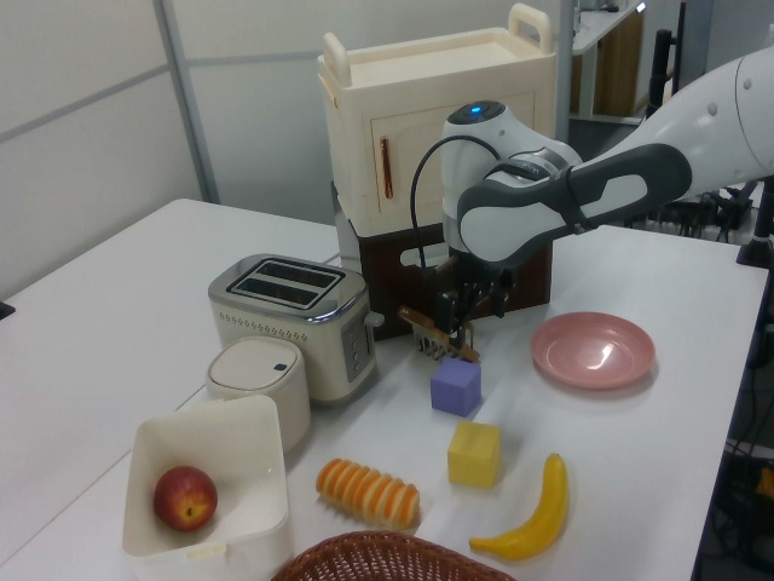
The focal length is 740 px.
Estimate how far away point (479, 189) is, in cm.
78.2
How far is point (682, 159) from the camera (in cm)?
65.8
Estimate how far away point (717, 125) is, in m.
0.642
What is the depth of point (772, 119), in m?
0.612
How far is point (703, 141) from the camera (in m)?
0.650
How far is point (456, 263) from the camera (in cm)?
97.4
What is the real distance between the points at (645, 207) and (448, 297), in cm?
34.5
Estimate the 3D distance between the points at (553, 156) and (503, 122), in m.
0.069
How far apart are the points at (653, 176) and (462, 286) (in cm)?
36.3
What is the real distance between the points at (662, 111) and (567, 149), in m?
0.164
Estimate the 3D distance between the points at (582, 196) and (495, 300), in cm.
39.0
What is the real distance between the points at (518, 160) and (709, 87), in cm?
22.1
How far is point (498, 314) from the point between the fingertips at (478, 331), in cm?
4.4
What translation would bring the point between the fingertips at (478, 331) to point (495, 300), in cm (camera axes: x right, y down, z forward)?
2.6, -4.4, 0.8
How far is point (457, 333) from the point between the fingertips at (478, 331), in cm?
6.0
